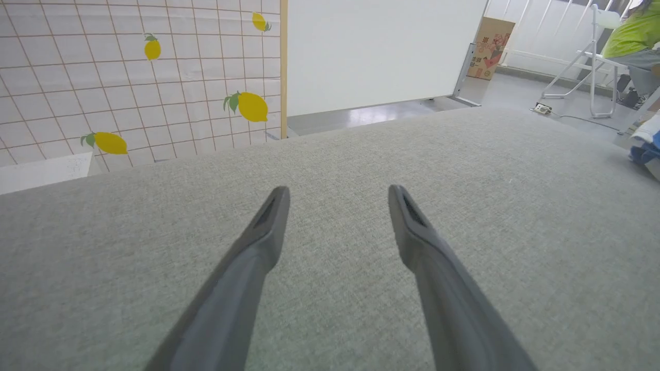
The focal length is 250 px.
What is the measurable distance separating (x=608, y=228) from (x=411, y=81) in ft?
3.928

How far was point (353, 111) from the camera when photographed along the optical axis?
115.0cm

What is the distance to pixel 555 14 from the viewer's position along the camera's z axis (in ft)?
7.548

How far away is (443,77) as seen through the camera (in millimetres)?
1350

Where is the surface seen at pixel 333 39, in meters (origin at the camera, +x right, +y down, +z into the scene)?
(0.016, -0.489, 0.899)

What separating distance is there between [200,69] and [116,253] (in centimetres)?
57.3

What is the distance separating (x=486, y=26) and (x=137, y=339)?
273.9 centimetres

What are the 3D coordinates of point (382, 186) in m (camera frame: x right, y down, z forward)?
(0.039, 0.008, 0.183)

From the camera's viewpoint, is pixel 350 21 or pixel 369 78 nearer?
pixel 350 21

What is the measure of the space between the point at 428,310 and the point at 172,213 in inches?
5.53

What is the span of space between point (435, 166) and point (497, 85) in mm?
2639

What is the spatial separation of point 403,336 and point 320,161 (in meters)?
0.140

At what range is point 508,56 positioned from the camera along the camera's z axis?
2609mm

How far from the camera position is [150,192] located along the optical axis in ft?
0.523

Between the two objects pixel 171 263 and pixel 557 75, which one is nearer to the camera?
pixel 171 263

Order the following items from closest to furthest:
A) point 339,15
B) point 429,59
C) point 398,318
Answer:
1. point 398,318
2. point 339,15
3. point 429,59

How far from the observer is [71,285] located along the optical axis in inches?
3.96

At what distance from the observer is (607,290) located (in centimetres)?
12.4

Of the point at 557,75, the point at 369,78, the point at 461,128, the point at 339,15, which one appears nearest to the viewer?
the point at 461,128

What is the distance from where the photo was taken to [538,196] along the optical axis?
0.630 feet

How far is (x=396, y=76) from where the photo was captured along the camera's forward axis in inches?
45.69

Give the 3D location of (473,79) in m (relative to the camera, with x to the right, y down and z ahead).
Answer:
(1.342, -0.900, 2.305)

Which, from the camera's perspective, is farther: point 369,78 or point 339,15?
point 369,78
